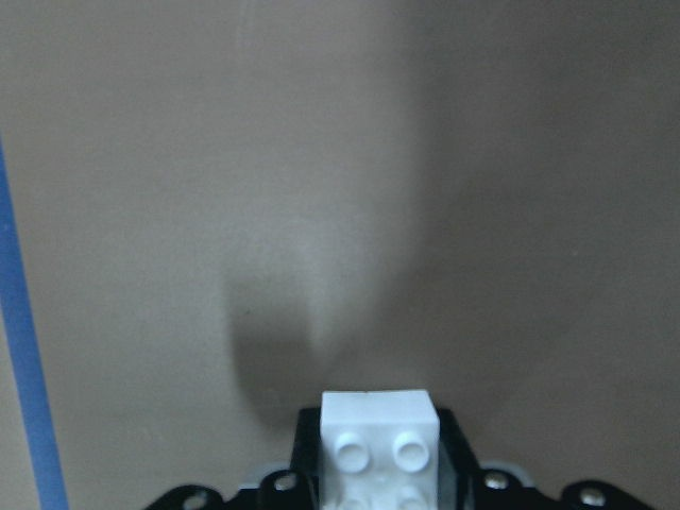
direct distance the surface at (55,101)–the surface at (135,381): 89 millimeters
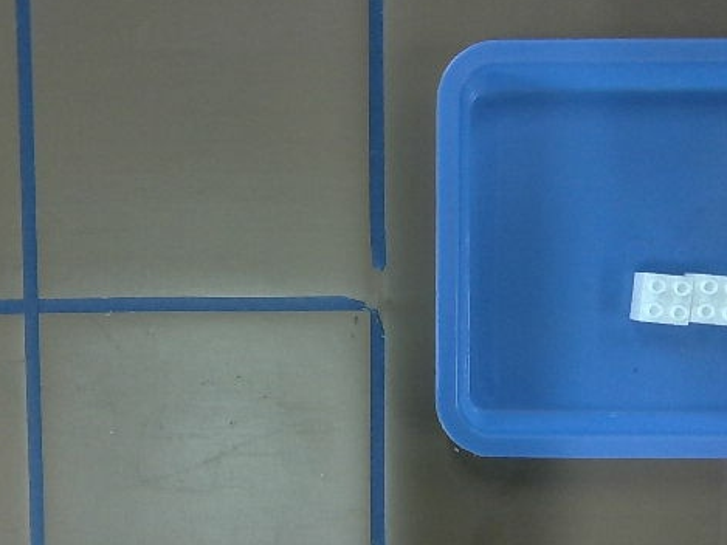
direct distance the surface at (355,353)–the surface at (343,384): 23 millimeters
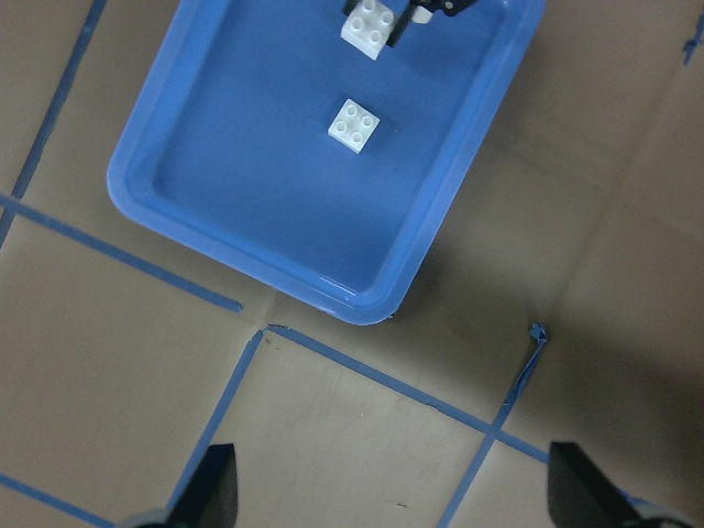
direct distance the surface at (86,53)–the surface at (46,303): 219 millimeters
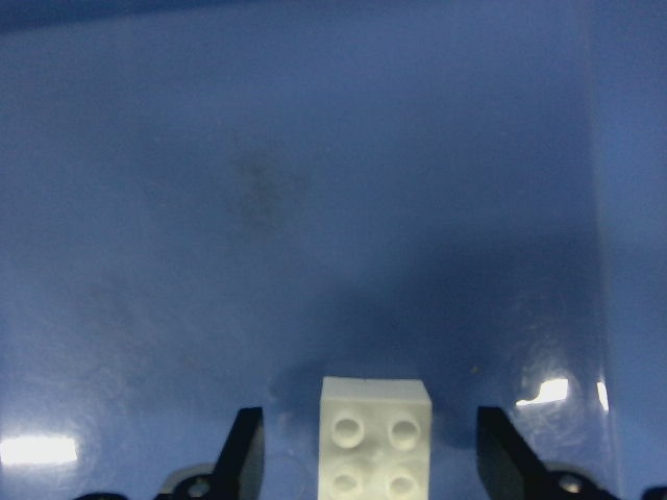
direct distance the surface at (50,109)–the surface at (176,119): 42 millimeters
